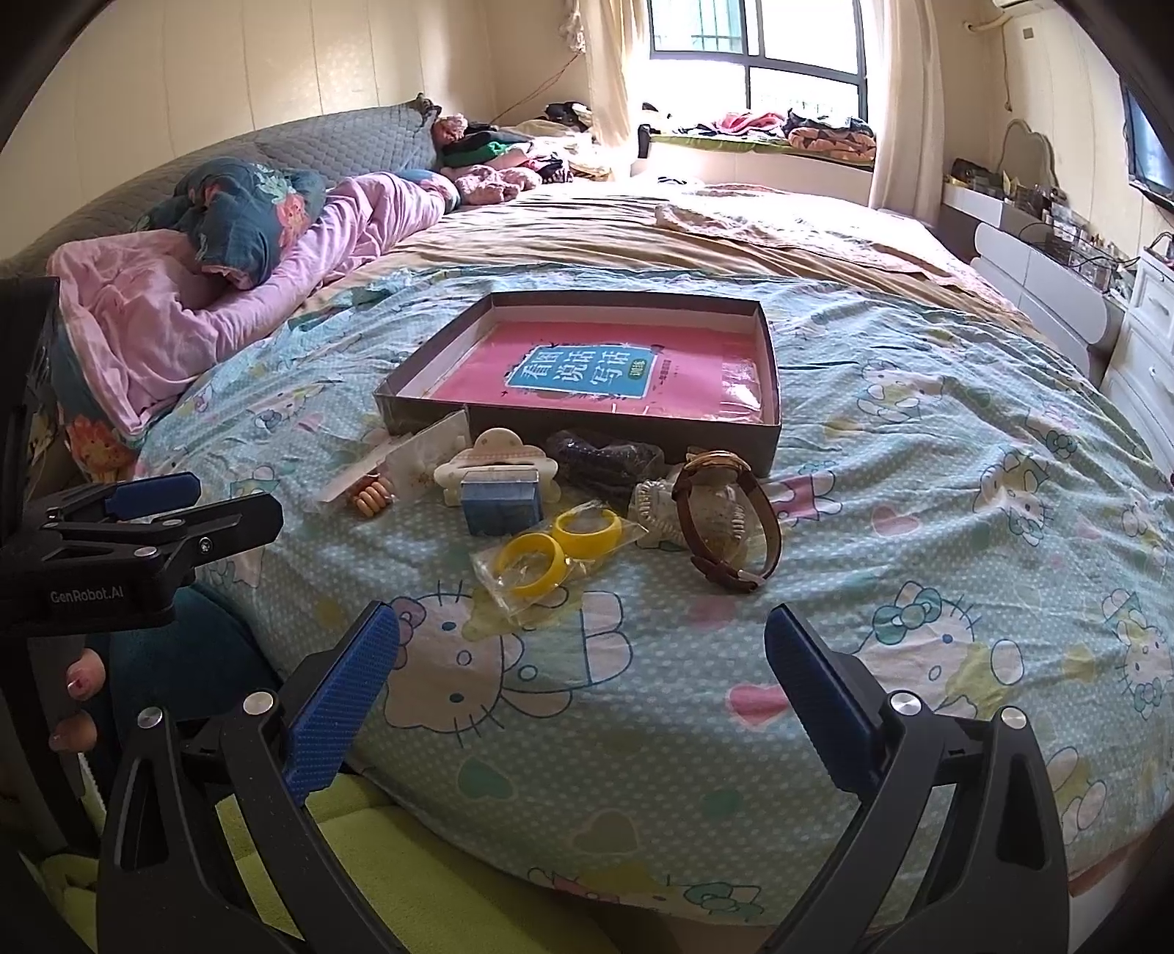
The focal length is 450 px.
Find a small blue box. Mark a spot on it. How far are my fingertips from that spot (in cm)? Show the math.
Where the fingertips would meet: at (586, 607), depth ~ 12.9 cm
Small blue box: at (499, 508), depth ~ 24.5 cm
Forward = object depth - fingertip depth = 24.5 - 12.9 = 11.6 cm
Right of the fingertips ~ -4.7 cm
Down from the fingertips ~ -2.3 cm
Distance = sqrt(forward**2 + right**2 + down**2) = sqrt(11.6**2 + (-4.7)**2 + (-2.3)**2) = 12.7 cm
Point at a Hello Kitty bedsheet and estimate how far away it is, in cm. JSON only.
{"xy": [690, 806], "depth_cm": 15.1}
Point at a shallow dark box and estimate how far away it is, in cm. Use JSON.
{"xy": [405, 409], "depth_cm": 32.7}
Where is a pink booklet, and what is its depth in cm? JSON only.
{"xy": [613, 369], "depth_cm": 38.6}
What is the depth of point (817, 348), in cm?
40.4
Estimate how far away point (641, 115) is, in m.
2.078
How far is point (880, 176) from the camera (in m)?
1.731
